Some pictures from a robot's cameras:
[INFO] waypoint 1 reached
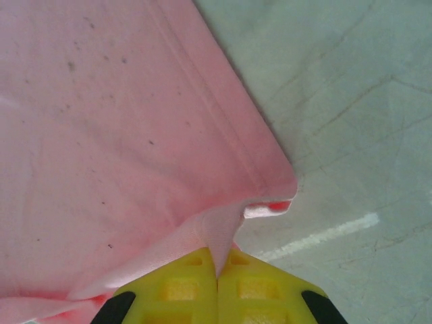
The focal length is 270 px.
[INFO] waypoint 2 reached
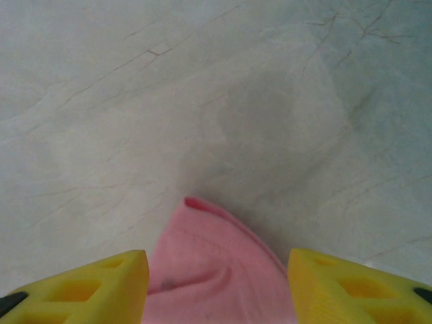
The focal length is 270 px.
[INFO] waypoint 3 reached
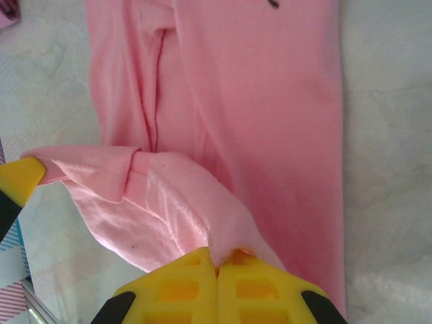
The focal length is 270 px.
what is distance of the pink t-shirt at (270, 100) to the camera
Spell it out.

Fifteen centimetres

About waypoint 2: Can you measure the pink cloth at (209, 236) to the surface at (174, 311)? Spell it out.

Four centimetres

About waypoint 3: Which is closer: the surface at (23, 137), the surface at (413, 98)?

The surface at (413, 98)

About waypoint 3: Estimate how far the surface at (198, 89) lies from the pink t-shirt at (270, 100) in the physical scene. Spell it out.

Five centimetres

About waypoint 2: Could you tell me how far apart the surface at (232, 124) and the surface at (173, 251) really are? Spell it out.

Seven centimetres

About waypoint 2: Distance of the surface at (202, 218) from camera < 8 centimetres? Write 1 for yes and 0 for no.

0

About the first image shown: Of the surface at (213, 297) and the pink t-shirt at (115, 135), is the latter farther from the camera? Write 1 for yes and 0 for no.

1

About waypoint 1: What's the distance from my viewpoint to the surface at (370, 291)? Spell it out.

Fourteen centimetres

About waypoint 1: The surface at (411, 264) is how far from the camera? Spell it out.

Thirteen centimetres

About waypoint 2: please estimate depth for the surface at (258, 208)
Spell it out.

Thirteen centimetres

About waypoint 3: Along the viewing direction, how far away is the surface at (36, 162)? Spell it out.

Twenty-one centimetres

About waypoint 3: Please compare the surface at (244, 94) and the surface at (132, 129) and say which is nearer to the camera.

The surface at (244, 94)

